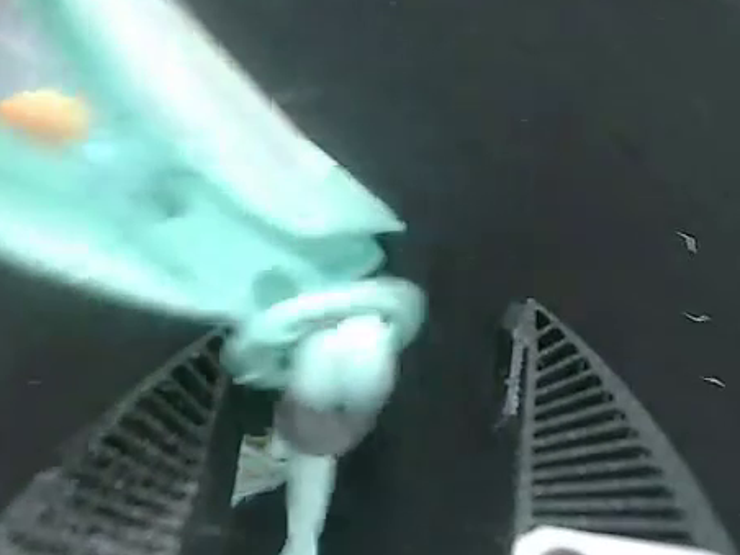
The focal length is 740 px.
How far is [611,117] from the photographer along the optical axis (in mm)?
308

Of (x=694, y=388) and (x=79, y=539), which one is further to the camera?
(x=694, y=388)

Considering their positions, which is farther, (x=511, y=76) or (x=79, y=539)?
(x=511, y=76)

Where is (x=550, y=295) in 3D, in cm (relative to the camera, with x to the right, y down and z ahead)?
(6.4, 0.6, 26.3)

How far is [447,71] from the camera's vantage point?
0.998 feet

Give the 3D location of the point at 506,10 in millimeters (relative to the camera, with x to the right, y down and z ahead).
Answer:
(61, -120, 327)

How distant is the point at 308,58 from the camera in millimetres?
295

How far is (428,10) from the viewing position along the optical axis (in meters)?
0.319

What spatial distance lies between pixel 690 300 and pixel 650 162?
0.202 ft

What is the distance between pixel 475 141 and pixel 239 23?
0.107 metres

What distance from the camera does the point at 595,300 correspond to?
266 mm

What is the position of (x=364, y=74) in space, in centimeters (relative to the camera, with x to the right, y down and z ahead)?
(-0.2, -8.2, 29.6)

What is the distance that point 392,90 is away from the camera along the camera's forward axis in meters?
0.294

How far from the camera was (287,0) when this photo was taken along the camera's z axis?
12.08 inches

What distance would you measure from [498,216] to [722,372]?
0.311 feet

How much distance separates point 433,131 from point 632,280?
94mm

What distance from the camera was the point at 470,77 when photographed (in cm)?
30.5

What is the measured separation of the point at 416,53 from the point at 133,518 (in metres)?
0.251

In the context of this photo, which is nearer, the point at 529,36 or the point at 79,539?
the point at 79,539

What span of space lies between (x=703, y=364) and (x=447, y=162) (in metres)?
0.116

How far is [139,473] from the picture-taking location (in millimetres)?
100
